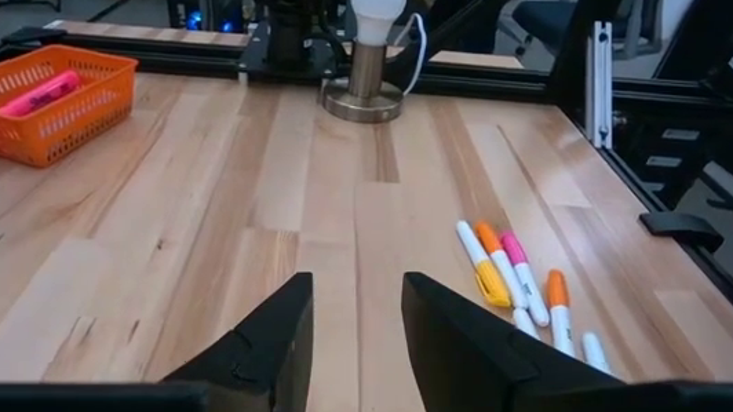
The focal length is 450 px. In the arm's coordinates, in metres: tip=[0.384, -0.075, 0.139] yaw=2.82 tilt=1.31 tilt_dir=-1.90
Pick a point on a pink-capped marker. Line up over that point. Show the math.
Pink-capped marker: pixel (513, 247)
Where the gripper would land: below the image
Gap right in the image ≈ 0.139 m
Gap up in the image ≈ 0.188 m
Image right, in the arm's axes = (cos(yaw), sin(yaw)) = (cos(2.82), sin(2.82)) = (-0.949, 0.316)
Image up, in the arm's axes = (-sin(yaw), cos(yaw)) = (-0.316, -0.949)
Move = gap right × image right + gap up × image up = 0.139 × (-0.949, 0.316) + 0.188 × (-0.316, -0.949) = (-0.191, -0.134) m
New position = tip + move = (0.384, -0.075) + (-0.191, -0.134) = (0.193, -0.209) m
Distance to move = √((-0.191)² + (-0.134)²) = 0.233 m
Lined up before the move (within 0.02 m)? 0.233 ≥ 0.02, so no
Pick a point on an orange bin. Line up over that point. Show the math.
Orange bin: pixel (32, 138)
Where the gripper would land: below the image
Gap right in the image ≈ -0.256 m
Gap up in the image ≈ 0.268 m
Image right, in the arm's axes = (cos(yaw), sin(yaw)) = (cos(2.82), sin(2.82)) = (-0.949, 0.316)
Image up, in the arm's axes = (-sin(yaw), cos(yaw)) = (-0.316, -0.949)
Move = gap right × image right + gap up × image up = -0.256 × (-0.949, 0.316) + 0.268 × (-0.316, -0.949) = (0.158, -0.335) m
New position = tip + move = (0.384, -0.075) + (0.158, -0.335) = (0.542, -0.410) m
Distance to move = √(0.158² + (-0.335)²) = 0.370 m
Lined up before the move (within 0.02 m)? 0.370 ≥ 0.02, so no
